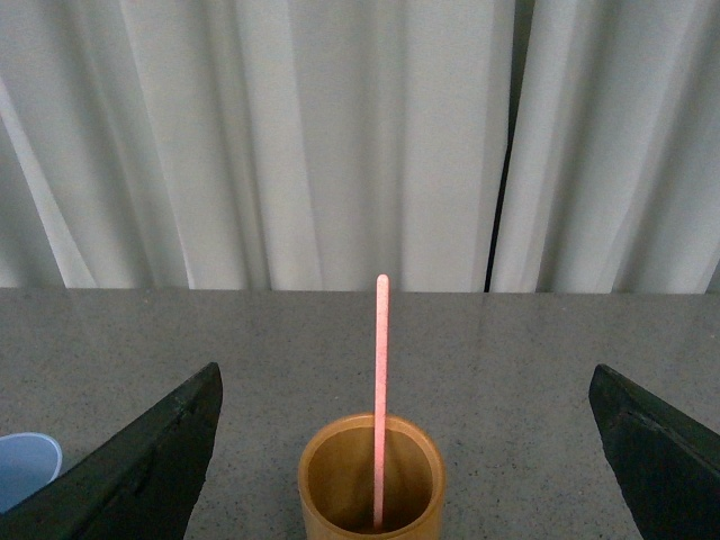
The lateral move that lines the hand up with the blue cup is 23 cm left.
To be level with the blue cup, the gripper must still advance 12 cm.
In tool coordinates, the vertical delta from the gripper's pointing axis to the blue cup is 18 cm down.
